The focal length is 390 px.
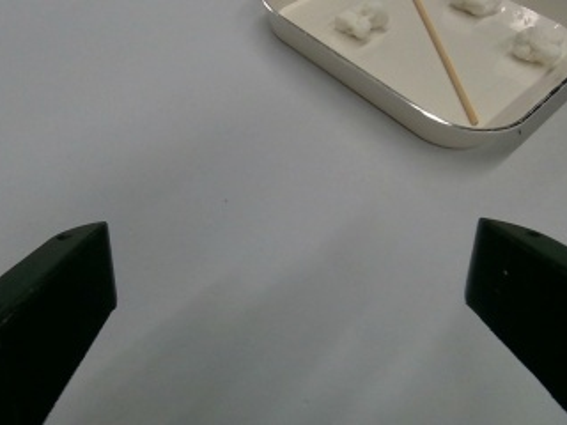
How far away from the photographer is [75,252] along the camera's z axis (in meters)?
0.073

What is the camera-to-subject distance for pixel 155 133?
0.170 meters

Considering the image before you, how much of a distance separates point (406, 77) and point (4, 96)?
0.200m

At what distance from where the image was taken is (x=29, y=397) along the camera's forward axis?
0.196 feet

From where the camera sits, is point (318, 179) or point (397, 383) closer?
point (397, 383)

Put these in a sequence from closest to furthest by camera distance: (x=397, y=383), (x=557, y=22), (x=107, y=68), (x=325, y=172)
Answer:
(x=397, y=383) < (x=325, y=172) < (x=107, y=68) < (x=557, y=22)

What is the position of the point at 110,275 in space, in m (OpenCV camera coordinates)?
(-0.042, 0.015, 0.089)

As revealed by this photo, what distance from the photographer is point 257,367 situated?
123 mm

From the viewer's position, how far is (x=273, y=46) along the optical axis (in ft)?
0.689

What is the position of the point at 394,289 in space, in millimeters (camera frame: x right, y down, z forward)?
(39, 28, 142)

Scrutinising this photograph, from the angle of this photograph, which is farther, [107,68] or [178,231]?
[107,68]

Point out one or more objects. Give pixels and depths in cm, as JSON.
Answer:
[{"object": "tray", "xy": [371, 84], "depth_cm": 17.7}, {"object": "stick", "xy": [447, 61], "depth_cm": 21.0}]

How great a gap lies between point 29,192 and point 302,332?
12.1cm

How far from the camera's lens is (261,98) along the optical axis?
188mm

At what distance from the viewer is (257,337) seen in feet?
0.419

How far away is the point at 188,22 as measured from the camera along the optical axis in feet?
0.710

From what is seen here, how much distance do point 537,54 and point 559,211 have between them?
0.093m

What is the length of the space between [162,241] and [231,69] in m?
0.103
